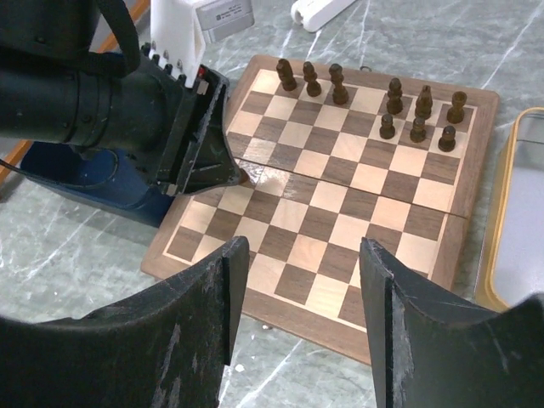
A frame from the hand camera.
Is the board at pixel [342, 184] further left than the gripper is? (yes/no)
no
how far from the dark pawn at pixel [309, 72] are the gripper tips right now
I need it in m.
It measures 0.282 meters.
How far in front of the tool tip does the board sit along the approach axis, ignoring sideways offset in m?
I'd say 0.165 meters.
